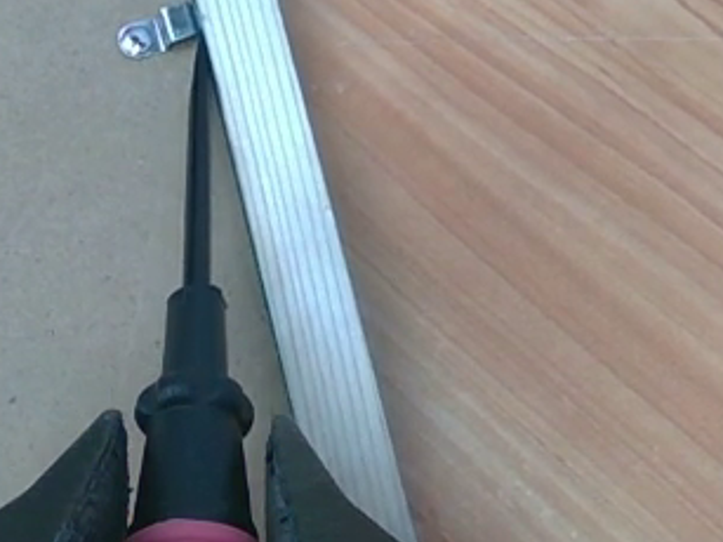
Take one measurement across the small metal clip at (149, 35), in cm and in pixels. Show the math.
Physical size ≈ 1.6 cm
Edges: (120, 48), (193, 16)
Size in pixels = √((193 - 120)² + (48 - 16)²) = 80 px
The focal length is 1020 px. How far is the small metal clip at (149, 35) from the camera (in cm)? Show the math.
Depth = focal length × physical size / size in pixels = 1020 × 1.6 / 80 = 20.4 cm
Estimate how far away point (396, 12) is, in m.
0.207
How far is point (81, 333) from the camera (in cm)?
18.9
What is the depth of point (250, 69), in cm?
18.8
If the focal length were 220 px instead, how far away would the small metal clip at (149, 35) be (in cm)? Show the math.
Depth = focal length × physical size / size in pixels = 220 × 1.6 / 80 = 4.4 cm
